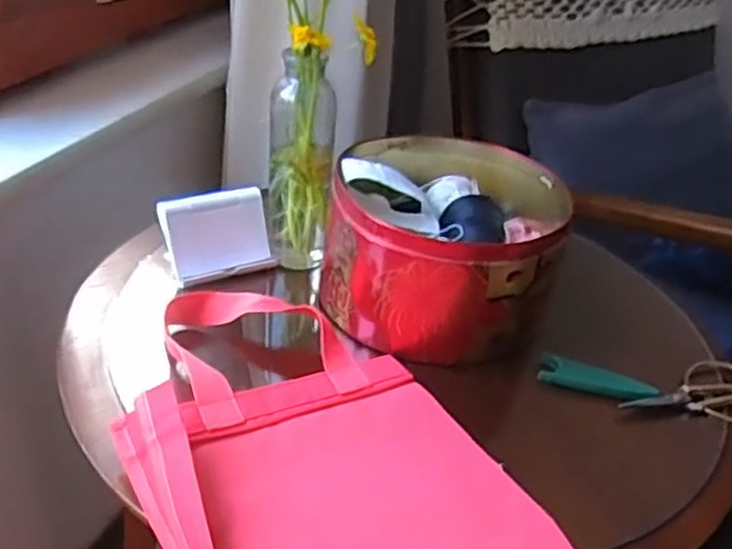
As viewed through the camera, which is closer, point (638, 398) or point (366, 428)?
point (366, 428)

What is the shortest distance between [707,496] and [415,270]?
0.274 metres

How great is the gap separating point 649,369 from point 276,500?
0.398 meters

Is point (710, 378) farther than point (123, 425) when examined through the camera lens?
Yes

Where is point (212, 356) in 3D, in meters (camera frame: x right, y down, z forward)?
(-0.127, 0.069, 0.594)

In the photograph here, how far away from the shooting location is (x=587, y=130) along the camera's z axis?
1.264 metres

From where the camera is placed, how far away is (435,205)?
0.698 metres

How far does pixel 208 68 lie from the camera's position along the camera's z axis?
0.935 metres

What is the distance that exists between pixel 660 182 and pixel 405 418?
0.965m

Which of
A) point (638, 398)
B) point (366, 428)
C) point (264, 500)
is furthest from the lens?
point (638, 398)

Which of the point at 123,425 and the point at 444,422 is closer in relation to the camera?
the point at 123,425

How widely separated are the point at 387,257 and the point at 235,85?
1.559ft

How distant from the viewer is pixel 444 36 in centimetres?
113.9

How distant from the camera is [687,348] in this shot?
26.52 inches

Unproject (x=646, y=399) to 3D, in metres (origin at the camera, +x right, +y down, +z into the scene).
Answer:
(0.229, 0.104, 0.587)

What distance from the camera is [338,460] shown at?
492 mm

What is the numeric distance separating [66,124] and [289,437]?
511 mm

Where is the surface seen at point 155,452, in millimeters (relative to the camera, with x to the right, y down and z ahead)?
(-136, 115, 451)

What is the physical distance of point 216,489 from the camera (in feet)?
1.473

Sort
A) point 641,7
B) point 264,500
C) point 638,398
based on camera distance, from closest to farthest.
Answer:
point 264,500 → point 638,398 → point 641,7

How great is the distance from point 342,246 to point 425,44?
583mm

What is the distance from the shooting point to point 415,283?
0.567m

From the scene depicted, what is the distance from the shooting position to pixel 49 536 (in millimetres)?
885
